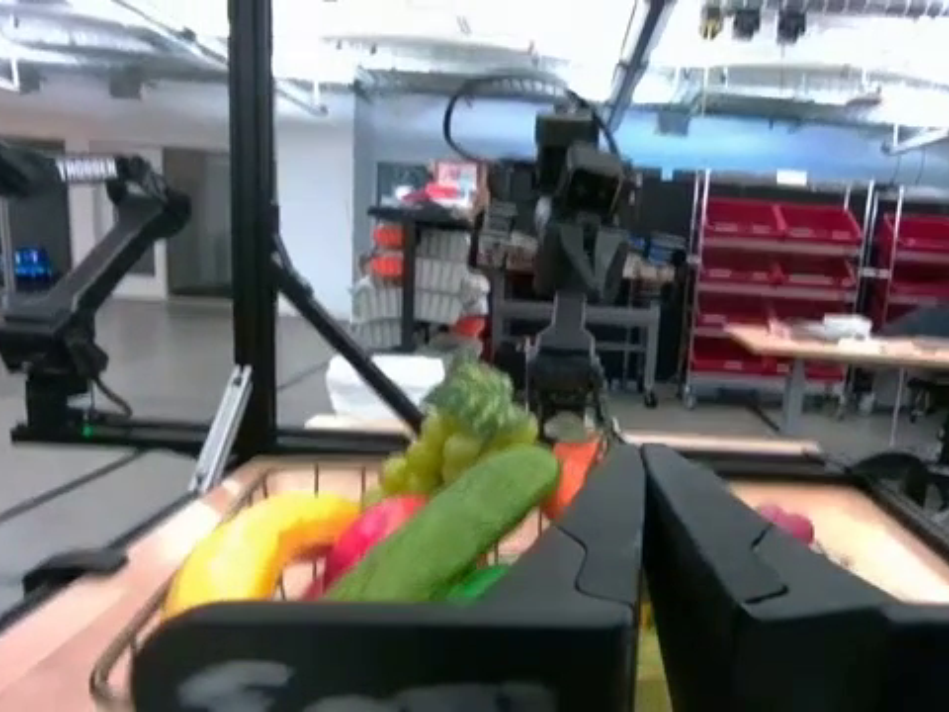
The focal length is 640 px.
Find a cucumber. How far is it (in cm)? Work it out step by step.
Pixel: (424, 556)
Edges: (421, 508), (474, 564)
Span in pixels = √((474 - 421)² + (564 - 508)²) = 77 px
Physical span ≈ 3.2 cm
Depth = focal length · physical span / span in pixels = 640 · 3.2 / 77 = 26.6 cm
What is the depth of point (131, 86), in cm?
499.7
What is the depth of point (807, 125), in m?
5.257
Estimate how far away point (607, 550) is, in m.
0.068
